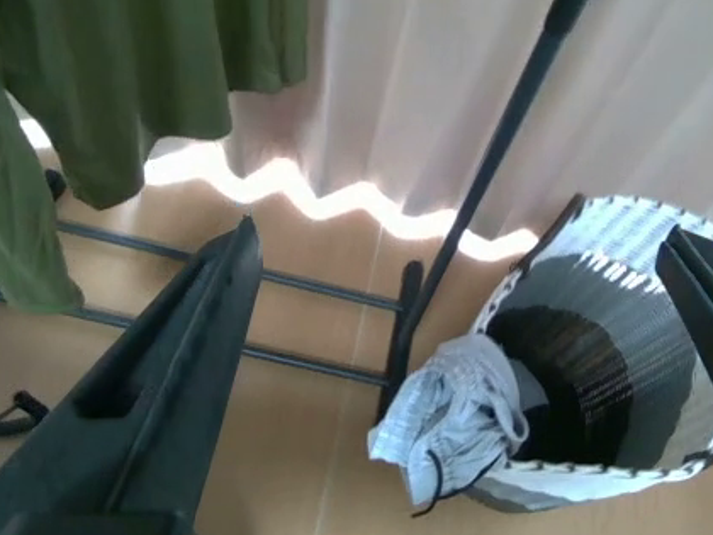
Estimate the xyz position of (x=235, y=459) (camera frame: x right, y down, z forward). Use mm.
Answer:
(-189, 306, 905)

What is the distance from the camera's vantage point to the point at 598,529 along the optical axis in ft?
3.01

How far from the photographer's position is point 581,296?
938mm

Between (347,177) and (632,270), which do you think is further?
(347,177)

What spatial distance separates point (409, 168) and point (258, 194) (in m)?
0.31

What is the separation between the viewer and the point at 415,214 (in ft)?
3.91

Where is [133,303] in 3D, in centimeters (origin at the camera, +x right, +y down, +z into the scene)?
(-37.3, 6.1, 98.5)

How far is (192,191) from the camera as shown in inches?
43.42

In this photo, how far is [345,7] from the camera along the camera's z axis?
859 mm

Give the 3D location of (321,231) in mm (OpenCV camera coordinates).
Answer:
(-64, -70, 1115)

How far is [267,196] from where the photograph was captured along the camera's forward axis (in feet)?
3.72

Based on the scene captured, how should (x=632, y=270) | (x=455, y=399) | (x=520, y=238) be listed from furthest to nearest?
1. (x=520, y=238)
2. (x=632, y=270)
3. (x=455, y=399)

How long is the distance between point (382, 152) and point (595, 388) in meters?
0.62

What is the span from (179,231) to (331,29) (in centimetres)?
45.4

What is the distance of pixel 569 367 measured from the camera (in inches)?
40.23

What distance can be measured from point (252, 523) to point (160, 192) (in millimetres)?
615

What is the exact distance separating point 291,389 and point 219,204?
38.7cm

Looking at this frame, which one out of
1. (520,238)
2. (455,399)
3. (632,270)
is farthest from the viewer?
(520,238)

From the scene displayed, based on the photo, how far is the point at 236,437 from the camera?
3.029 feet

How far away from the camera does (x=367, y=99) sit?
101.6 cm

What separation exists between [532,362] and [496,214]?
12.39 inches

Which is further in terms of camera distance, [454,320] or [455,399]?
[454,320]
